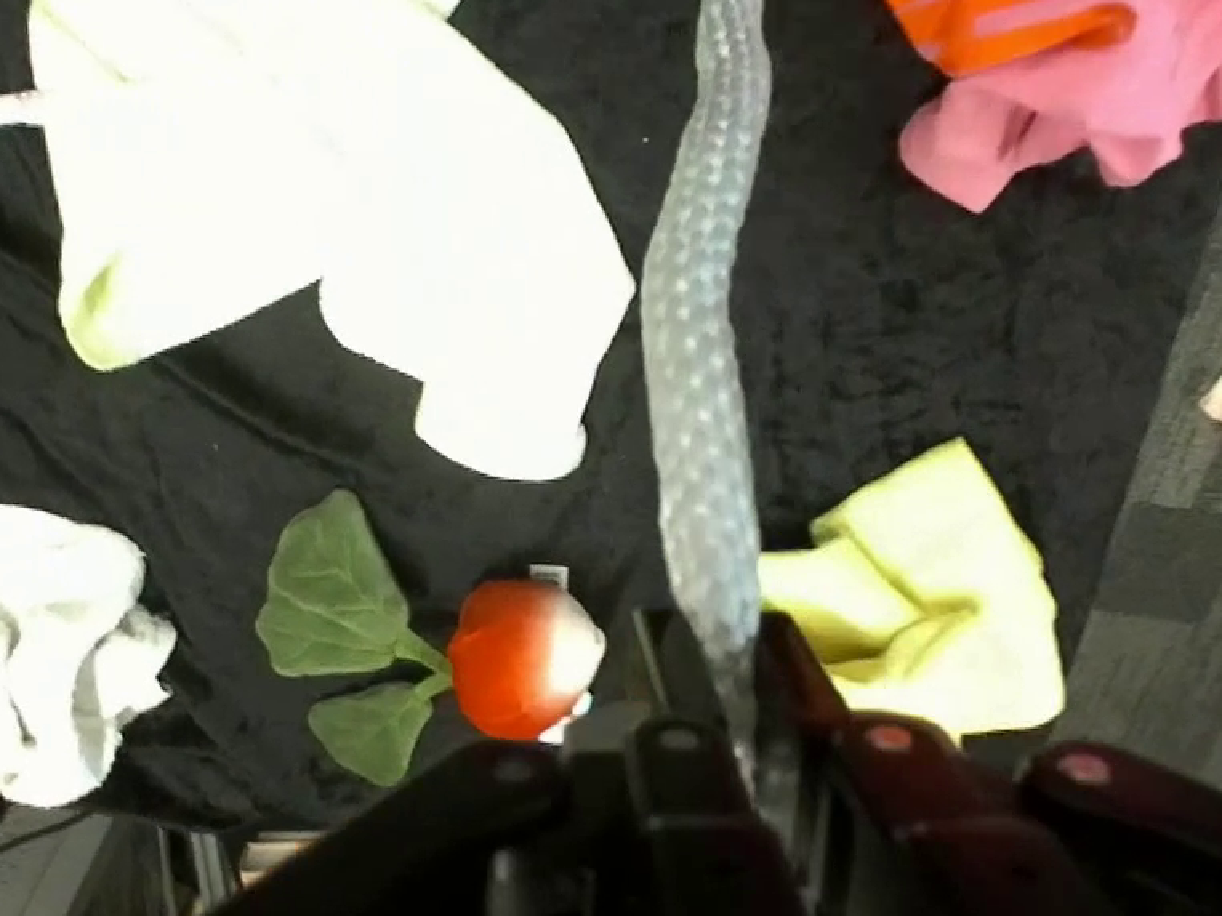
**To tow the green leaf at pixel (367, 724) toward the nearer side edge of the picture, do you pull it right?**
no

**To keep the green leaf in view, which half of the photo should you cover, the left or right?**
right

